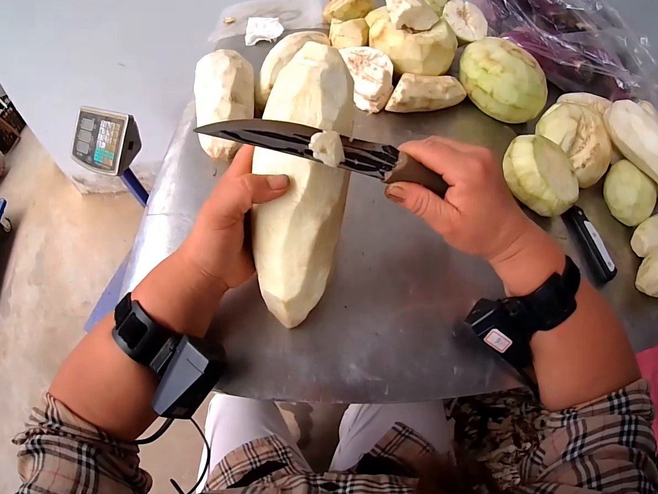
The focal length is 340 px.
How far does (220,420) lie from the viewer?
1.750 feet

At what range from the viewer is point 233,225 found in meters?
0.219

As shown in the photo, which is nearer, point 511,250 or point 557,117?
point 511,250

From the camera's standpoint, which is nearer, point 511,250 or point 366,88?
point 511,250

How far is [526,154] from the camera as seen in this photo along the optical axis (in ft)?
1.034

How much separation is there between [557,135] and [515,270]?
9.82 inches

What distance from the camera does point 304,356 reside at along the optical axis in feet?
0.915

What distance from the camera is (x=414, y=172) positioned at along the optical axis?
0.233 metres

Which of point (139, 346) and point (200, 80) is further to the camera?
point (200, 80)

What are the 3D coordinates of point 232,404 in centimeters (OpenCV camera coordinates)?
(-17.3, 29.5, 56.3)

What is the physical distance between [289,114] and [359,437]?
20.21 inches

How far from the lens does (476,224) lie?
8.65 inches

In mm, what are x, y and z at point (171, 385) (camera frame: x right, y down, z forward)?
(-107, 99, 205)

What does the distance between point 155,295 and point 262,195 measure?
0.110 meters

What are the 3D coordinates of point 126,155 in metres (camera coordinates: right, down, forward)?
(-0.458, -0.202, 0.648)

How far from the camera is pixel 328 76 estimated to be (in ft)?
0.731

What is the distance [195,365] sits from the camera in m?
0.203

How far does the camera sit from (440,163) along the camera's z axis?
0.224m

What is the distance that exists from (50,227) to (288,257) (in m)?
1.686

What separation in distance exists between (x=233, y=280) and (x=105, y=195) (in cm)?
150.3

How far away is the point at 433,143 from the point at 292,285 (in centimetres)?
14.5
